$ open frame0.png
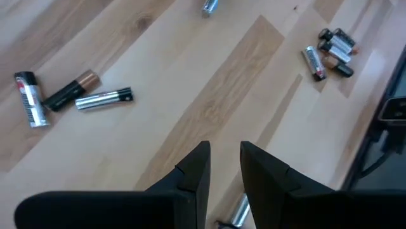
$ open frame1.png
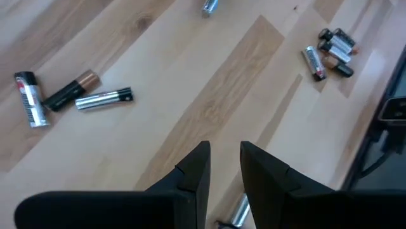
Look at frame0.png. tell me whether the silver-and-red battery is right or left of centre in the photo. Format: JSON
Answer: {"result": "left"}
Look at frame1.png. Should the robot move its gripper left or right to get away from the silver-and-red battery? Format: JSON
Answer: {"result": "right"}
